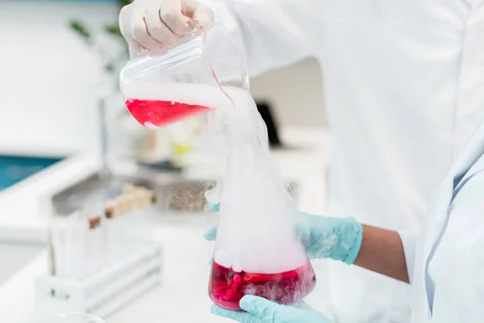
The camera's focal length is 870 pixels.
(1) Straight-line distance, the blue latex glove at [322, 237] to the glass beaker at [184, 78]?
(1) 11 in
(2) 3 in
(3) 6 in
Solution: 1
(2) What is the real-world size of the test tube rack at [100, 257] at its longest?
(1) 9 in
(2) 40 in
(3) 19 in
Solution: 1
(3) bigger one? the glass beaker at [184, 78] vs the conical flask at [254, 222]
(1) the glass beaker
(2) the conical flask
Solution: 2
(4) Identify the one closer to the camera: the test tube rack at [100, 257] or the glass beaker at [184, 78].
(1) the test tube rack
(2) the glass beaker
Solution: 2
